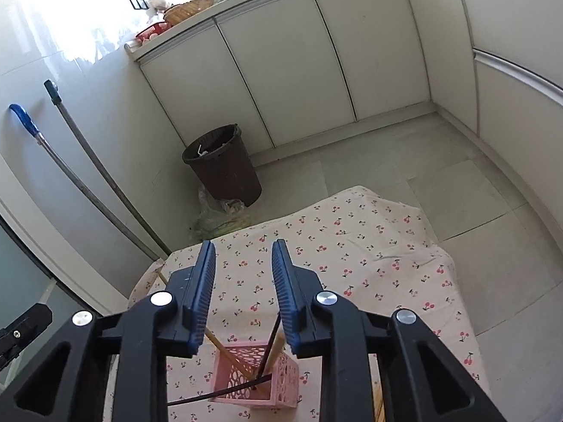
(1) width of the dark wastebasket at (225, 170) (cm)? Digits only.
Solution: 21.2
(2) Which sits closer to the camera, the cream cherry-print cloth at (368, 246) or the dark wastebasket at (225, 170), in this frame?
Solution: cream cherry-print cloth
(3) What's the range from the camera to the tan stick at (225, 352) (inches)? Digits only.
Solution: 10.2
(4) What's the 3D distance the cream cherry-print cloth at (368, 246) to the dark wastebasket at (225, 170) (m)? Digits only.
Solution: 0.670
